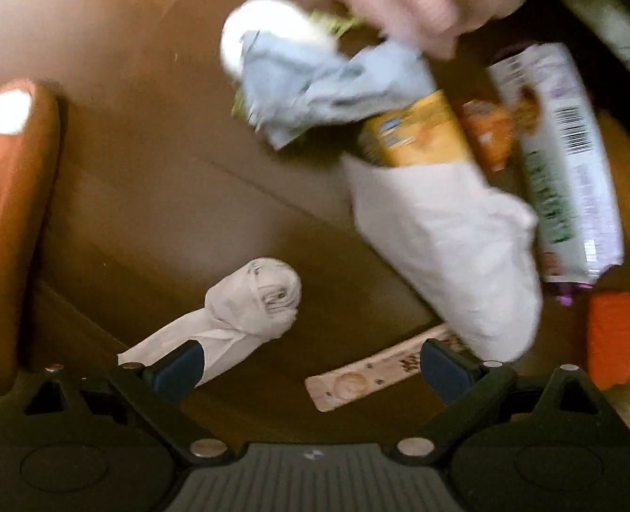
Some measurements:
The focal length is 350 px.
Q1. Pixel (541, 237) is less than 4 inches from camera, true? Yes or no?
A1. No.

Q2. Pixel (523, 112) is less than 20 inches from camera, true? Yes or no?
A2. Yes.

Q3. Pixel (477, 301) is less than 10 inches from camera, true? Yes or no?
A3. Yes.

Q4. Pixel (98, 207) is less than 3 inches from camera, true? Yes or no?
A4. No.

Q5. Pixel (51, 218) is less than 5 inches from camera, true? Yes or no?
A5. No.

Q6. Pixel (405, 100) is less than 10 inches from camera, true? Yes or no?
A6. Yes.

